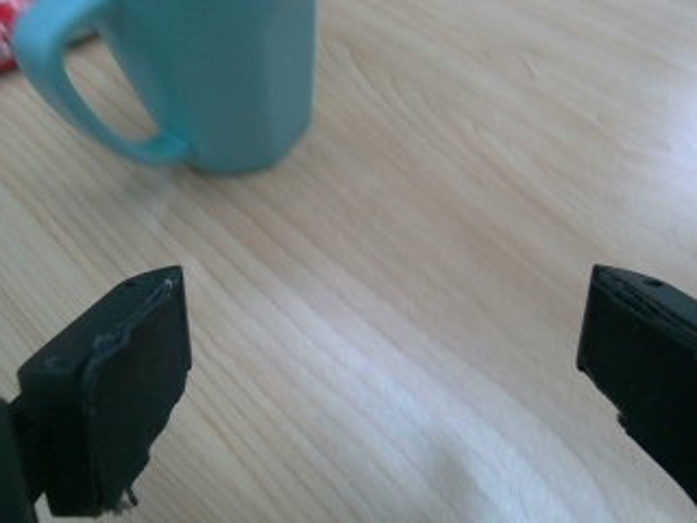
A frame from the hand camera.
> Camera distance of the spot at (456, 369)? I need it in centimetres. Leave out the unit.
17.2
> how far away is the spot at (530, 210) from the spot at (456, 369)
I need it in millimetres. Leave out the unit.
82
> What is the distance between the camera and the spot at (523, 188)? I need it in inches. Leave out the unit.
8.4
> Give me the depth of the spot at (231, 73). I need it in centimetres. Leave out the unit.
17.4
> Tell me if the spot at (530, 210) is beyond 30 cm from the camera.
no
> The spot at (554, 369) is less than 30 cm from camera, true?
yes
